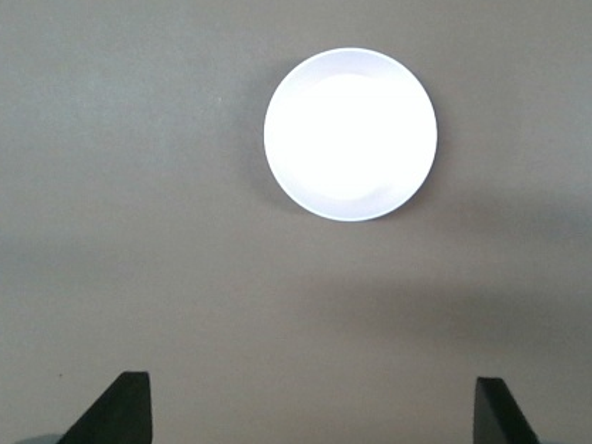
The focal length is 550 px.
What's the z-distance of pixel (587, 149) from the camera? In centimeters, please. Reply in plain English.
Measured from the camera, pixel (587, 149) is 40.0 cm away.
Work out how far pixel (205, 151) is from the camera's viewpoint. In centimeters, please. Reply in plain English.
In this image, the depth of pixel (205, 151) is roughly 42.9 cm.
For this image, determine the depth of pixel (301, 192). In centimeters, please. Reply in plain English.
The estimated depth of pixel (301, 192) from the camera is 40.4 cm.
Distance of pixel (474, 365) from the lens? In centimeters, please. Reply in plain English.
The depth at pixel (474, 365) is 42.5 cm.
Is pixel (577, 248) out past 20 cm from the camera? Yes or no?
yes
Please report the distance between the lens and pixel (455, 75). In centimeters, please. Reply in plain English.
Along the camera's viewing axis, pixel (455, 75) is 40.5 cm out.
